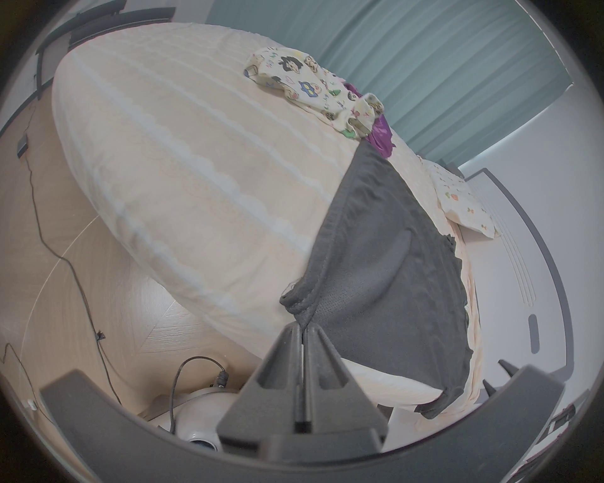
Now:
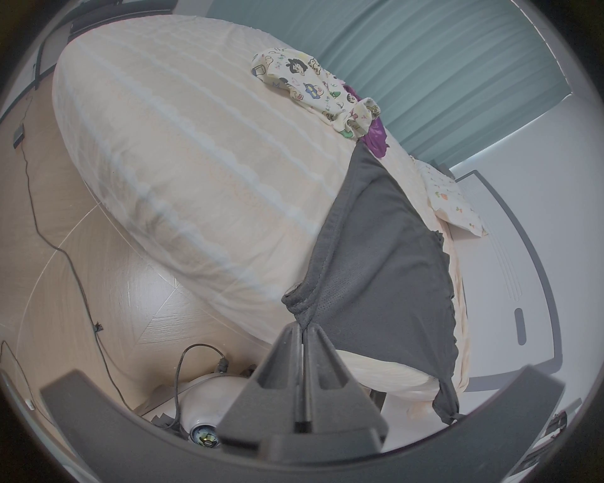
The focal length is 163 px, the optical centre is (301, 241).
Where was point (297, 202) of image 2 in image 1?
[286, 214]
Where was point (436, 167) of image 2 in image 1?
[444, 166]
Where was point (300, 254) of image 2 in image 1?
[288, 276]
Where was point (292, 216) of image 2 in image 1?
[279, 231]
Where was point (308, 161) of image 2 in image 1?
[302, 164]
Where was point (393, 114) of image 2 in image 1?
[398, 114]
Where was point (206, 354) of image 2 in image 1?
[205, 367]
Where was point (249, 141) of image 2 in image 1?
[233, 147]
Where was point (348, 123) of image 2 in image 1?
[350, 121]
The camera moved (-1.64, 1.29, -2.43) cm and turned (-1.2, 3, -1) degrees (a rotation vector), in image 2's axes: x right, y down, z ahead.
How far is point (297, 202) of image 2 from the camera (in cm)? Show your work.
In image 1: (286, 214)
Lens distortion: small
Without the rotation = (286, 214) rotated by (1.2, -3, 1) degrees = (278, 210)
Shift in x = 278 − 297 = -19 px
Pixels from centre = 278 − 301 = -23 px
Depth = (focal length × move right − pixels from centre × move ahead) ÷ shift = (163 × (-1.64) − (-23) × (-2.43)) ÷ (-19) = (-267.32 − 55.89) ÷ (-19) = -323.21 ÷ (-19) = 17.0 cm
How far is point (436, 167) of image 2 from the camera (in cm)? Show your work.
In image 1: (444, 166)
Lens distortion: too large to triangulate
Depth ≈ 125.1 cm
